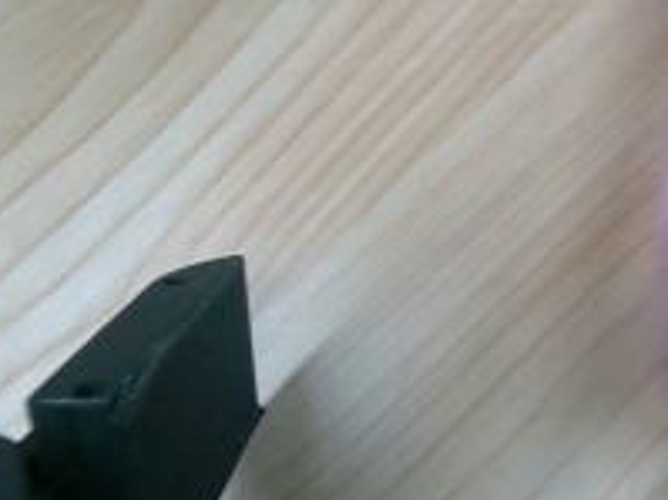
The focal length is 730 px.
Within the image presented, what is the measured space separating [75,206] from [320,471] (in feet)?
0.213

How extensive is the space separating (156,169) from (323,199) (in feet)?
0.102

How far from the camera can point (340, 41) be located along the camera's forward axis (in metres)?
0.144

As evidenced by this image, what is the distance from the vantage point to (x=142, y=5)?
0.157m

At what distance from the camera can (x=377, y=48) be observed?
0.464 ft

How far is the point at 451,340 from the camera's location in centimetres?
10.9

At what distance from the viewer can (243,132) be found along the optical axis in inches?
5.37

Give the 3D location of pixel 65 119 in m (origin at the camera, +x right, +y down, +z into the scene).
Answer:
(-0.048, -0.024, 0.145)

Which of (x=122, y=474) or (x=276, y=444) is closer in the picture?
(x=122, y=474)

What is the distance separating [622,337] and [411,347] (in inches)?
1.26

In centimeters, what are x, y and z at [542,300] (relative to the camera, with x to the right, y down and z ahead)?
(3.2, 0.8, 11.0)

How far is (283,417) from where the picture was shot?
0.108 meters

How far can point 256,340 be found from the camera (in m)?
0.115

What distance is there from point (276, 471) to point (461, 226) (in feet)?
0.158

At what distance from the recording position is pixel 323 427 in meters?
0.106

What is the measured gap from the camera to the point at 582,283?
11.0 cm

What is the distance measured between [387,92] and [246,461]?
7.0 cm

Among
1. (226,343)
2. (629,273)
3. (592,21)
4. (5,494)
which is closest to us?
(5,494)

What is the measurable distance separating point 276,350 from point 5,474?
5.2 cm

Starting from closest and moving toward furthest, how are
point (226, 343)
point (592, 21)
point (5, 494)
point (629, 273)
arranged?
point (5, 494)
point (226, 343)
point (629, 273)
point (592, 21)

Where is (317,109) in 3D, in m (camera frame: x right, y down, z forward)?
(-0.003, -0.025, 0.136)

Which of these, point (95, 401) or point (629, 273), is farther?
point (629, 273)

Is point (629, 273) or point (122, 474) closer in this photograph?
point (122, 474)
